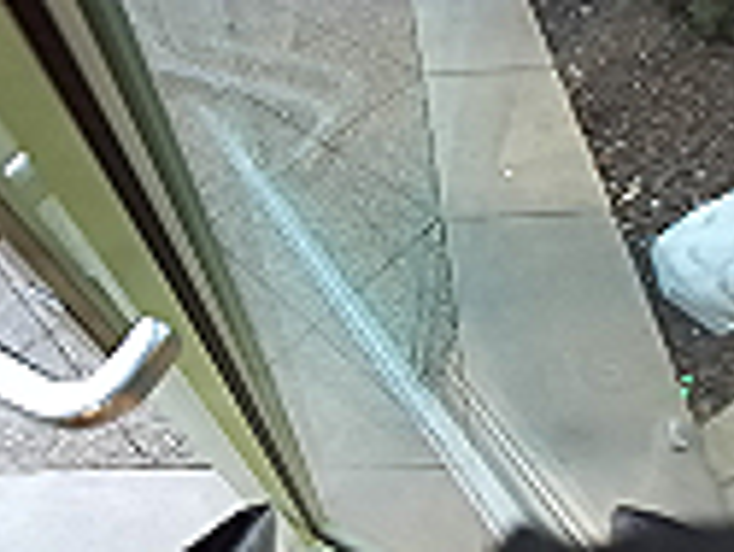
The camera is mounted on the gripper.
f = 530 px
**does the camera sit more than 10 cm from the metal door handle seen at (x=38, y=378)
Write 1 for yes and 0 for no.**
1

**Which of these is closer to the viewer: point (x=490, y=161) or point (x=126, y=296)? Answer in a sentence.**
The nearer one is point (x=126, y=296).

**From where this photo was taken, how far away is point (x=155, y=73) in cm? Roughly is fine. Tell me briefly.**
29 cm or so.

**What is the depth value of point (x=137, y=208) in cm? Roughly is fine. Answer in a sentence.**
I'd say 28 cm.

